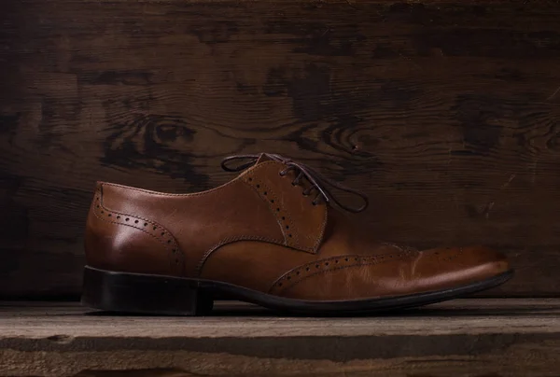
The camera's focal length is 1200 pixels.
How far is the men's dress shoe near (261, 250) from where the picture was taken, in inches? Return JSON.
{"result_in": 33.3}
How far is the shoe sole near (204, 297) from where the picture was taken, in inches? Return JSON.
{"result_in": 33.8}
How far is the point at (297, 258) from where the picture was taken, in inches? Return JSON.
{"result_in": 33.2}
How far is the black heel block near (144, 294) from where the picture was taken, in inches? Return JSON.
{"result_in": 33.2}
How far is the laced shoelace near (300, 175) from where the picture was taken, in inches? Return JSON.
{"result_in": 33.9}
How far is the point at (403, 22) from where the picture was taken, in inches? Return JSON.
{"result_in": 42.5}
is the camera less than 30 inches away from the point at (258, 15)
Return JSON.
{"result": false}
